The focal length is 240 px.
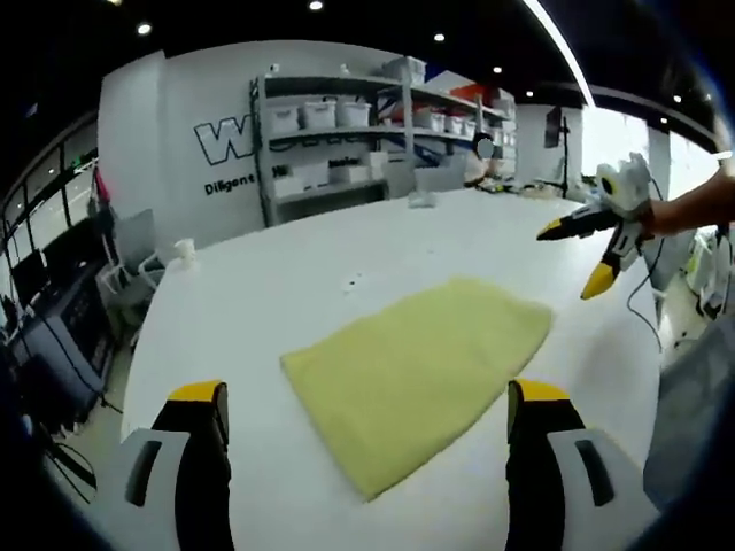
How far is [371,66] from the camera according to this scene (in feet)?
7.560

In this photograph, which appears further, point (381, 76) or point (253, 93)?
point (381, 76)

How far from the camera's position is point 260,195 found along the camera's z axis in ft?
7.335

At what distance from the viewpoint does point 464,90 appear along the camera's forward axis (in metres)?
3.199

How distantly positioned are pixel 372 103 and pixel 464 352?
322.1cm

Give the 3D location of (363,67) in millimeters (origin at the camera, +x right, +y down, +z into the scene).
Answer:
(-112, -2647, 2264)

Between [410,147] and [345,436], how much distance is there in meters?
2.633

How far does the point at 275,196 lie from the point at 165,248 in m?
1.266

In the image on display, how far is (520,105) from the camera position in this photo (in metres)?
3.874

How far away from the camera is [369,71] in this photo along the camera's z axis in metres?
2.335

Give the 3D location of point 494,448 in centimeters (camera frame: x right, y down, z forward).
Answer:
(12.1, 17.1, 17.4)

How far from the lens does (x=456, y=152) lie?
350.8 cm

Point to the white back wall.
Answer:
(161,138)

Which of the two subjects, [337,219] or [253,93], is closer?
[337,219]

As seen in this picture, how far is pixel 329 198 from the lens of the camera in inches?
100.46

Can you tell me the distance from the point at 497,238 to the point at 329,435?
26.68 inches

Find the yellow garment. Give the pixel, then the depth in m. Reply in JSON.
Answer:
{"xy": [416, 370], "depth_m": 0.273}

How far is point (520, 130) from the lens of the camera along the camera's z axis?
4.116 metres
